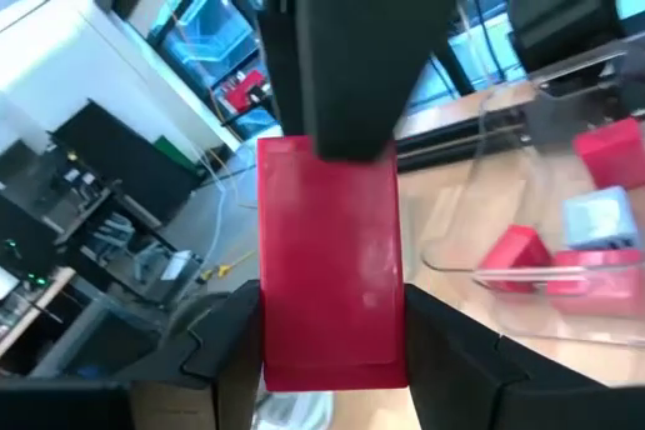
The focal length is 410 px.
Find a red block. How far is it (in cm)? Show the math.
Position in the image: (610, 148)
Edge pixels: (604, 127), (624, 186)
Size in pixels = √((624 - 604)² + (186 - 127)²) = 62 px
Actual size ≈ 5.7 cm
Depth = focal length × actual size / size in pixels = 410 × 5.7 / 62 = 37.7 cm
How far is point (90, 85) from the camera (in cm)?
452.2
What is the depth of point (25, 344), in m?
2.66
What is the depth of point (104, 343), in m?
2.67
